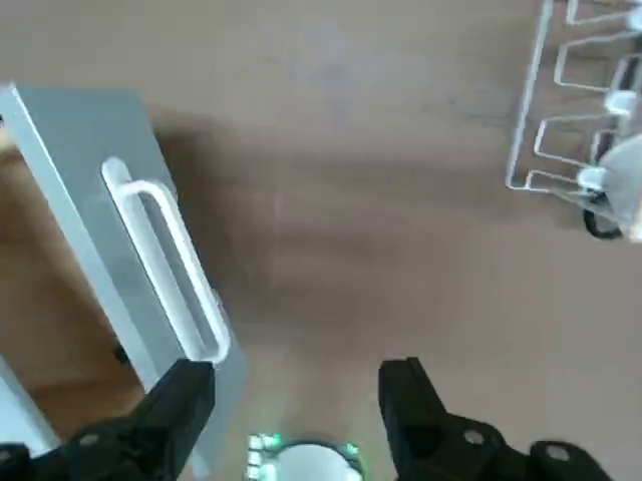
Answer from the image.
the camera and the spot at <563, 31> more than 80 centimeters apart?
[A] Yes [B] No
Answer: B
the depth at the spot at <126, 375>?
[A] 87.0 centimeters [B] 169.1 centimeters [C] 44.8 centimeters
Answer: C
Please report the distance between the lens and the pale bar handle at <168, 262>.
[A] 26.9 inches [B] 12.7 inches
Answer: B
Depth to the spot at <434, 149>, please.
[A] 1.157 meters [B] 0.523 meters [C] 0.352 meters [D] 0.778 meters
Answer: B
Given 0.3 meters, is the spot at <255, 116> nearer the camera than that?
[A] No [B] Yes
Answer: A
